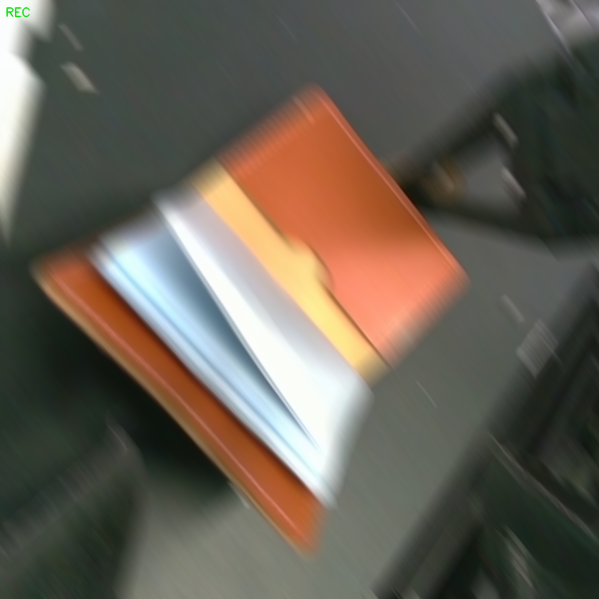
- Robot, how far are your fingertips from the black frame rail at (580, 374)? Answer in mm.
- 292 mm
